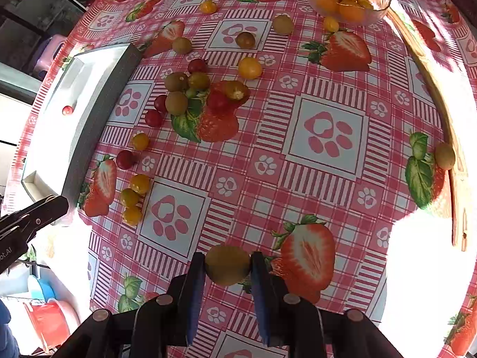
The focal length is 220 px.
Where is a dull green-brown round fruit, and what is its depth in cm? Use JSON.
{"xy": [228, 264], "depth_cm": 11.0}
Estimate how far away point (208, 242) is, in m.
0.196
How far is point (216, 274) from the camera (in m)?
0.111
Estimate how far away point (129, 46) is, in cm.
21.5
